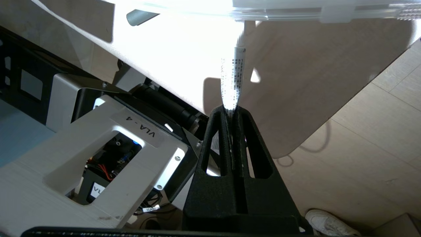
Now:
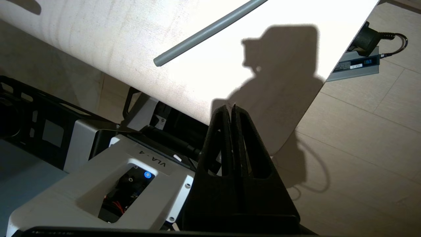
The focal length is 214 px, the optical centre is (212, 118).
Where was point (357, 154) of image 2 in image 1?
[360, 132]
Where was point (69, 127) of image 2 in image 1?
[48, 81]
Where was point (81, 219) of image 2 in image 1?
[49, 200]
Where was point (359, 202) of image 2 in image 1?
[349, 177]
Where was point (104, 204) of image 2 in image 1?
[89, 166]
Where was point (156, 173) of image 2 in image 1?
[143, 145]
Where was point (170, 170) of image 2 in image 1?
[160, 141]
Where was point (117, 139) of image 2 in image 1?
[103, 101]
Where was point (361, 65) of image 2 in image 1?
hidden
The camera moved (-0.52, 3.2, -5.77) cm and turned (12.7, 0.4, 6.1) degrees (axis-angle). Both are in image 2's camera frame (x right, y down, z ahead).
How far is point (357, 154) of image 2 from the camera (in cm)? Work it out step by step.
Same point in image 1: (360, 132)
Lens distortion: small
Without the rotation = (360, 132) rotated by (-12.7, -0.4, -6.1) degrees = (366, 164)
Disparity in y = 164 - 154 = 10 px
Pixels from centre = 164 - 118 = 46 px
Depth = (focal length * move down - pixels from centre * move ahead) / disparity = (214 * 3.2 - 46 * (-5.77)) / 10 = (684.8 - (-265.42)) / 10 = 950.22 / 10 = 95.0 cm
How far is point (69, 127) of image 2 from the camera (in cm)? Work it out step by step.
Same point in image 1: (48, 81)
Lens distortion: small
Without the rotation = (48, 81) rotated by (-12.7, -0.4, -6.1) degrees = (46, 146)
Disparity in x = 46 - 69 = -23 px
Pixels from centre = 46 - 212 = -166 px
Depth = (focal length * move right - pixels from centre * move ahead) / disparity = (214 * (-0.52) - (-166) * (-5.77)) / (-23) = (-111.28 - 957.82) / (-23) = -1069.1 / (-23) = 46.5 cm
